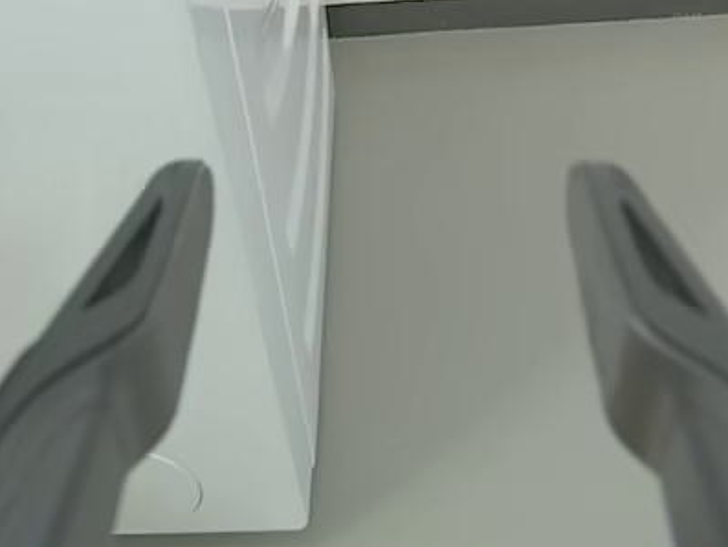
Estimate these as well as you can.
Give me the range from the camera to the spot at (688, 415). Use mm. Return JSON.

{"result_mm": 82}

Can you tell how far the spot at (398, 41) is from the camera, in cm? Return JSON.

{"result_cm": 99.2}

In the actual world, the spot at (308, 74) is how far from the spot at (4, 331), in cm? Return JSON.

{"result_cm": 35.2}

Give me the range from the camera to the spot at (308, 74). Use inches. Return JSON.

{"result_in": 27.9}

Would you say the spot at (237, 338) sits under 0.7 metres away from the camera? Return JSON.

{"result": true}

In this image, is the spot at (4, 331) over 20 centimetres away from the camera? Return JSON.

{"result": true}

